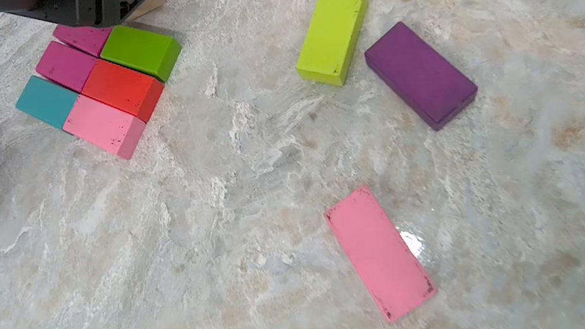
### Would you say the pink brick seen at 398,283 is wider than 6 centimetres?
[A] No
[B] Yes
[A] No

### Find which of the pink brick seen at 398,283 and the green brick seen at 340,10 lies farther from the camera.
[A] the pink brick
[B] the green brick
[B] the green brick

